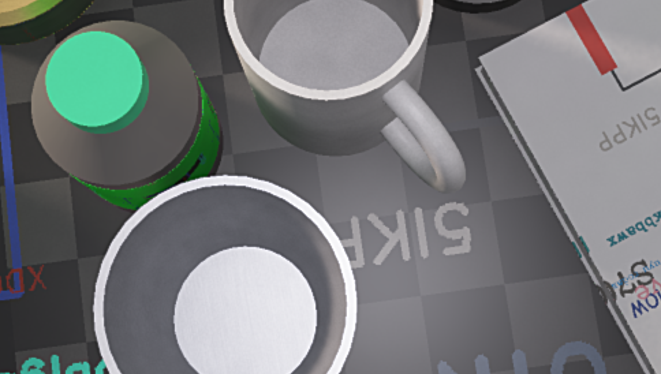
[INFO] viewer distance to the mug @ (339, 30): 21 inches.
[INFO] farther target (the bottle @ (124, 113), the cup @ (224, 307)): The cup.
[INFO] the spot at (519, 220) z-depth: 21 inches.
